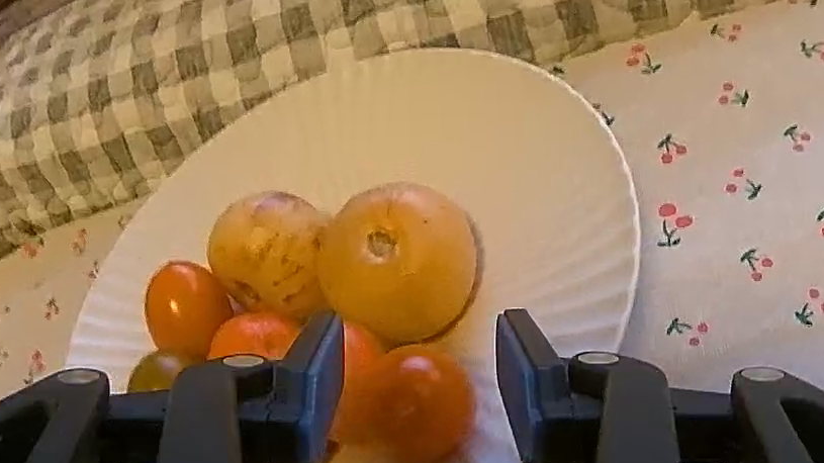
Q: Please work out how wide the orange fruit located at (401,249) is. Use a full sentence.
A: The span of the orange fruit located at (401,249) from edge to edge is 5.1cm.
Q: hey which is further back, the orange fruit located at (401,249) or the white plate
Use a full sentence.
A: Of the orange fruit located at (401,249) and the white plate, the more distant from the viewpoint is the white plate.
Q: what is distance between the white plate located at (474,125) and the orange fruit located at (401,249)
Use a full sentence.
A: In the real scene, the white plate located at (474,125) and the orange fruit located at (401,249) are separated by 6.5cm, point to point.
